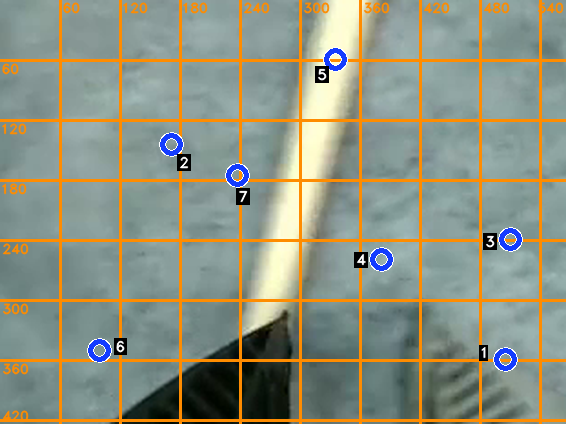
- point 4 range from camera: 10.8 cm
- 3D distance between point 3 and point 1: 1.7 cm
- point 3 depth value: 10.3 cm
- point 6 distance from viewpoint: 12.4 cm
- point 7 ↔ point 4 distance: 2.2 cm
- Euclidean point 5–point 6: 5.7 cm
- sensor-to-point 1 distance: 10.8 cm
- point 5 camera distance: 9.9 cm
